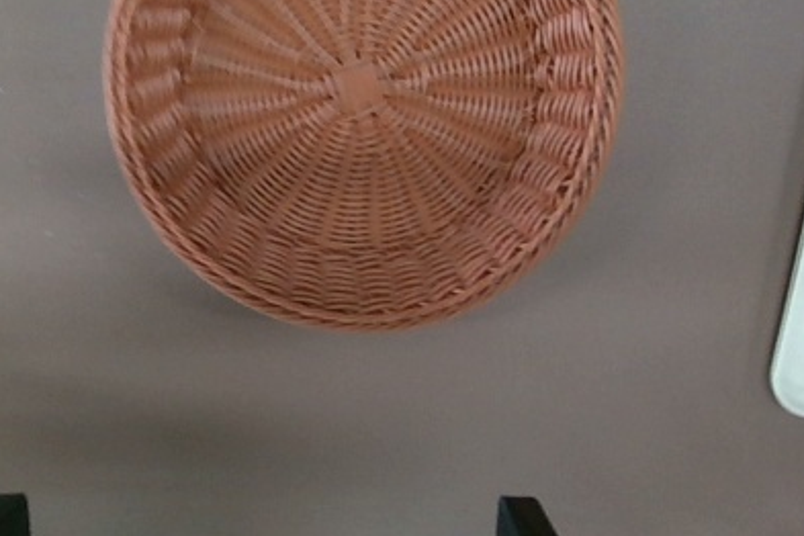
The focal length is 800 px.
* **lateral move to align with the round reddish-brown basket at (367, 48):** Right by 0.037 meters
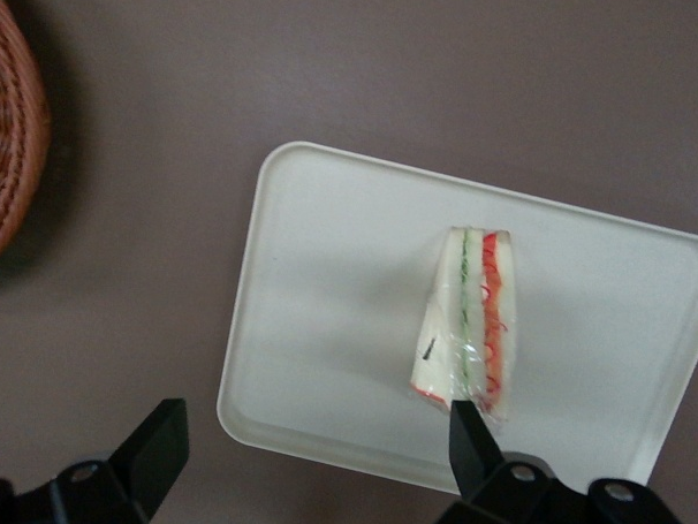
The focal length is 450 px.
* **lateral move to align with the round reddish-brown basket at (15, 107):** Left by 0.220 meters
